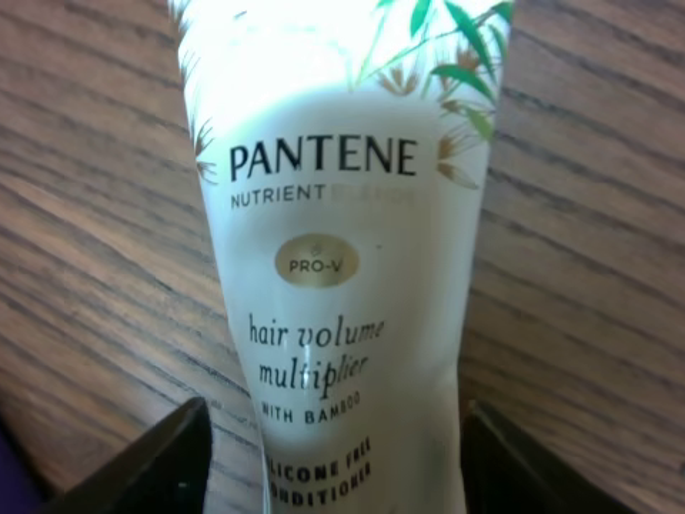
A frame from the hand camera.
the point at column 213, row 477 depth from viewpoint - 12.1 cm
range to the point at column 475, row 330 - 11.3 cm
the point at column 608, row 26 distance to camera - 10.2 cm
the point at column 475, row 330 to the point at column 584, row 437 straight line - 3.9 cm
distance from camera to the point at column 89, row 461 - 12.2 cm
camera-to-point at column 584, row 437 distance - 11.5 cm
